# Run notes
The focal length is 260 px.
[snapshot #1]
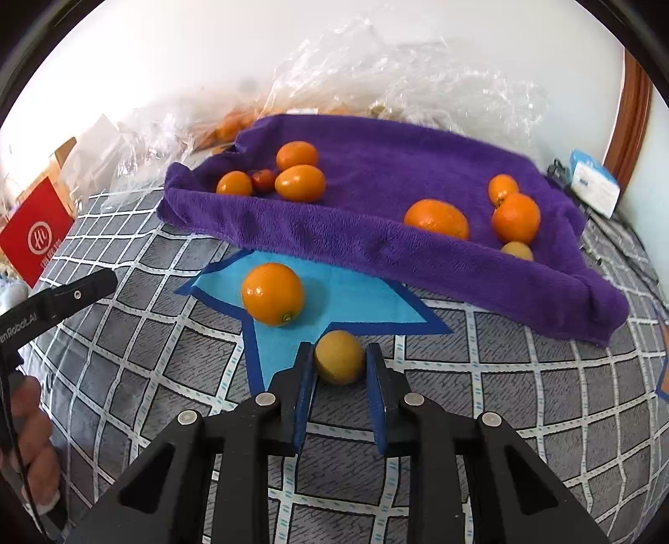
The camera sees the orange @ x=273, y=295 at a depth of 4.9 in.
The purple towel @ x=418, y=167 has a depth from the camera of 9.4 in.
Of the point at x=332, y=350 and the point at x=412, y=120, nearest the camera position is the point at x=332, y=350.
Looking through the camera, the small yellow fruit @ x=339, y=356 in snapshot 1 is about 4.3 in away.
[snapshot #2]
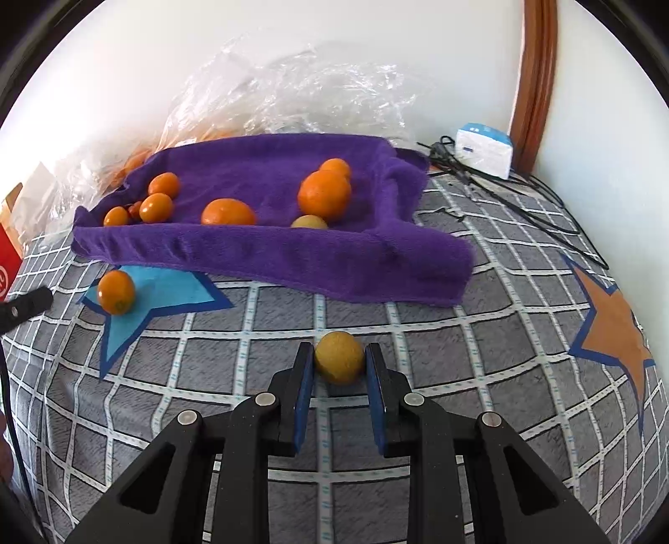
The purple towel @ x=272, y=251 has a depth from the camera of 5.8 in.
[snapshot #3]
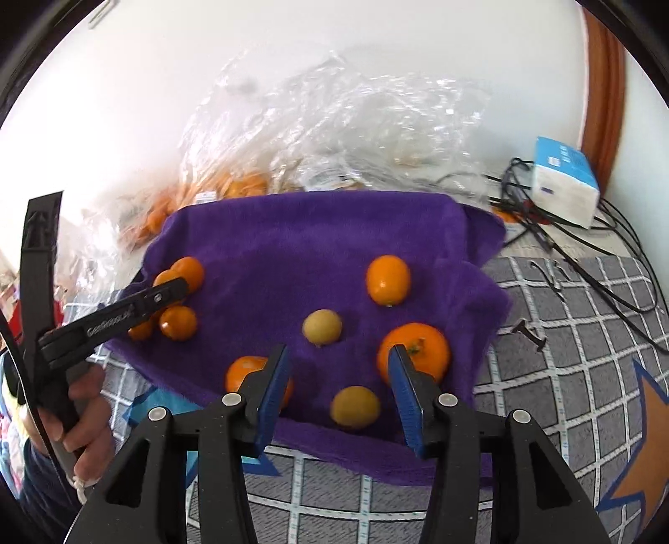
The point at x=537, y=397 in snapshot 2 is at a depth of 3.9 in.
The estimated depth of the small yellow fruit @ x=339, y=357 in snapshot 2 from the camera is 4.2 in.
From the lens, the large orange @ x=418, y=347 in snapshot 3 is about 4.9 in away.
